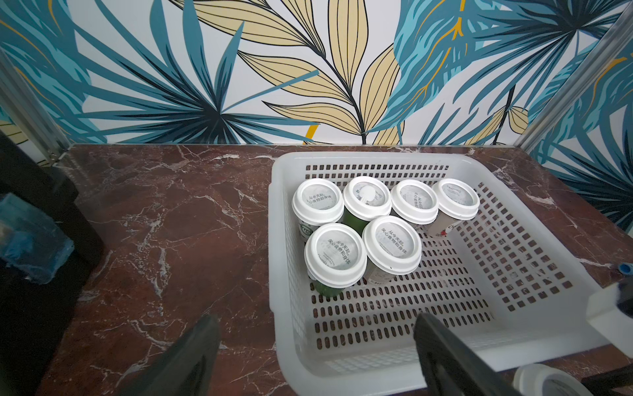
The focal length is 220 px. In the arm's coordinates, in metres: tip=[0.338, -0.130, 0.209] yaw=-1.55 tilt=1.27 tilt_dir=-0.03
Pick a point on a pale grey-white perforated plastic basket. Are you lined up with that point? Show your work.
Pale grey-white perforated plastic basket: pixel (497, 278)
Going straight down, the gripper lands at: (294, 370)
Offset right in the picture ≈ 0.295 m
Offset up in the picture ≈ 0.121 m
Picture right, in the arm's axes = (cos(yaw), sin(yaw)) = (cos(-1.55), sin(-1.55)) = (0.021, -1.000)
Picture up, in the arm's axes = (-sin(yaw), cos(yaw)) = (1.000, 0.021)
Move = offset right × picture right + offset up × picture up = 0.295 × (0.021, -1.000) + 0.121 × (1.000, 0.021) = (0.127, -0.292) m
New position = tip + move = (0.338, -0.130) + (0.127, -0.292) = (0.465, -0.422) m
Distance to move = √(0.127² + (-0.292)²) = 0.318 m
Lined up (within 0.02 m)? 0.318 ≥ 0.02, so no
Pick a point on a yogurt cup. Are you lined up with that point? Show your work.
Yogurt cup: pixel (392, 241)
Going straight down, the gripper lands at: (294, 370)
Offset right in the picture ≈ 0.118 m
Offset up in the picture ≈ 0.133 m
Picture right, in the arm's axes = (cos(yaw), sin(yaw)) = (cos(-1.55), sin(-1.55)) = (0.021, -1.000)
Picture up, in the arm's axes = (-sin(yaw), cos(yaw)) = (1.000, 0.021)
Move = offset right × picture right + offset up × picture up = 0.118 × (0.021, -1.000) + 0.133 × (1.000, 0.021) = (0.135, -0.115) m
New position = tip + move = (0.338, -0.130) + (0.135, -0.115) = (0.473, -0.245) m
Distance to move = √(0.135² + (-0.115)²) = 0.177 m
Lined up (within 0.02 m)? 0.177 ≥ 0.02, so no
